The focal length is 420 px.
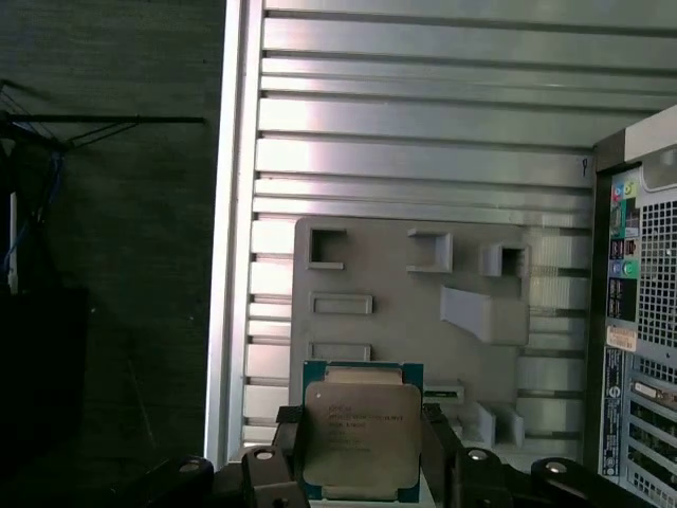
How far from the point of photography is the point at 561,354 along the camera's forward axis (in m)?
0.407

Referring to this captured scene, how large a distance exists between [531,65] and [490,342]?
0.300 meters

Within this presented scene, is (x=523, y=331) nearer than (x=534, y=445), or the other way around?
(x=523, y=331)

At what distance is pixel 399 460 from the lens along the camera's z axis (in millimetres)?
151

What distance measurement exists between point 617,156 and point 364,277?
24.6 centimetres

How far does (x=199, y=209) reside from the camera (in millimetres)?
1264

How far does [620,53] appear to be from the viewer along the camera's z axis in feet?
1.339

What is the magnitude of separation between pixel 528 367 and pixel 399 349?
0.129 meters

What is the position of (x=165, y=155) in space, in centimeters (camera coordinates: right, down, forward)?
(-51.8, -31.4, 126.8)

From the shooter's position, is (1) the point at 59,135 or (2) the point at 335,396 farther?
(1) the point at 59,135

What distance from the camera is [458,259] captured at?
1.315ft

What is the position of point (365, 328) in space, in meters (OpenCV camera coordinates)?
(0.028, 0.067, 0.399)

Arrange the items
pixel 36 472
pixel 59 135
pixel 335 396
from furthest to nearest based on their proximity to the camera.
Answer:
pixel 36 472
pixel 59 135
pixel 335 396

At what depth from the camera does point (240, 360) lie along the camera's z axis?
407mm

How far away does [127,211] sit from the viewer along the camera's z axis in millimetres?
1266

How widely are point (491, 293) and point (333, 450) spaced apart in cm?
29.3

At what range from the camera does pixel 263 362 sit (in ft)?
1.335
